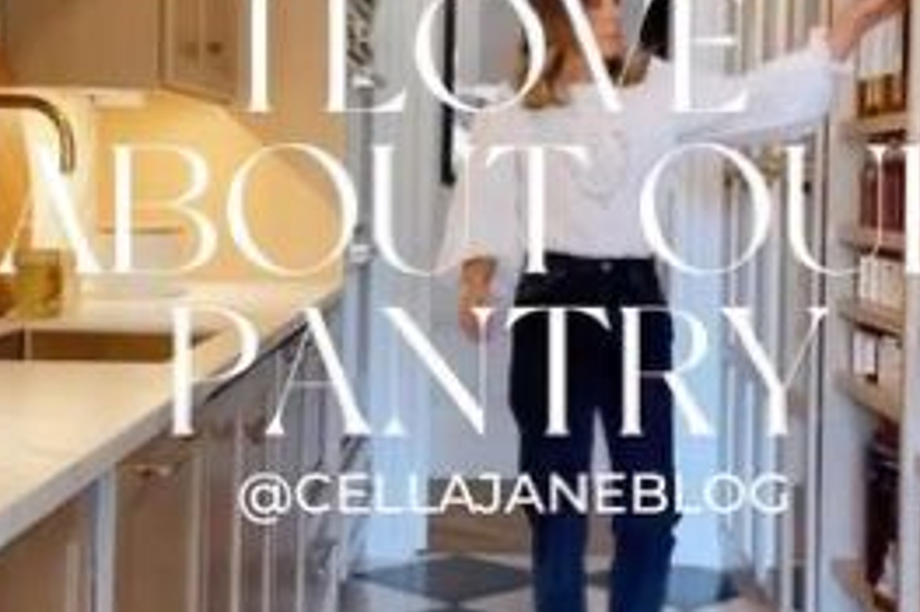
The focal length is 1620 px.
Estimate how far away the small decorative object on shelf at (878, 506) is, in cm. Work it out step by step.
Endpoints: (880, 425), (880, 605)
Actual span: about 31.3 cm
Span in pixels = 605 - 425 = 180 px
Distance = focal length * actual span / span in pixels = 1620 * 31.3 / 180 = 281.7 cm
